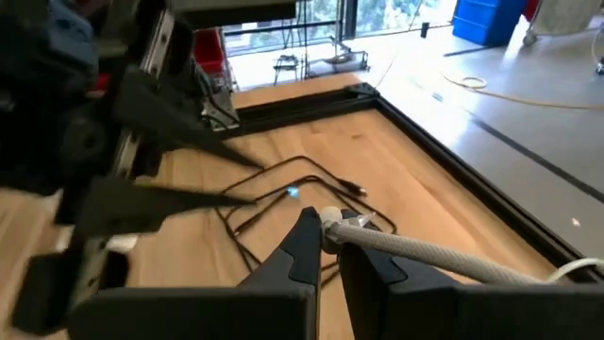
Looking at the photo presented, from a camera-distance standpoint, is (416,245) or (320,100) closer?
(416,245)

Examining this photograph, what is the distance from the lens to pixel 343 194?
438 millimetres

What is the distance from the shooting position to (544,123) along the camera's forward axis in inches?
88.09

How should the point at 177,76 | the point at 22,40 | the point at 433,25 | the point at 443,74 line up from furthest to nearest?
the point at 433,25 → the point at 443,74 → the point at 177,76 → the point at 22,40

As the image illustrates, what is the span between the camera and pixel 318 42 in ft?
11.183

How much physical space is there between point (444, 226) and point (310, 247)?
36.7 cm

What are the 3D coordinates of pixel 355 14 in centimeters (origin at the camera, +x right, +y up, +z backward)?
(59.2, 173.7, -339.1)

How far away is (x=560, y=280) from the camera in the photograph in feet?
1.068

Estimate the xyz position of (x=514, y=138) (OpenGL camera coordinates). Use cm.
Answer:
(146.8, 22.3, -209.3)

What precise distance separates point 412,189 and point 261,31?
3192mm

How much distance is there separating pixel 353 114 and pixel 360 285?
0.572m

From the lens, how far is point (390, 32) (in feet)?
11.839

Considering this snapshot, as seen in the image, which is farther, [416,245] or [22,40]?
[22,40]

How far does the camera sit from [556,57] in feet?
10.439

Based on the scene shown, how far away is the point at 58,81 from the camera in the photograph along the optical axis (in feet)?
0.422

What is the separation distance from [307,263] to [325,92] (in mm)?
629

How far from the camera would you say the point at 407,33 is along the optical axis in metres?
3.703

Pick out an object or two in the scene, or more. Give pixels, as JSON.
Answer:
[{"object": "white braided USB cable", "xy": [444, 255]}]
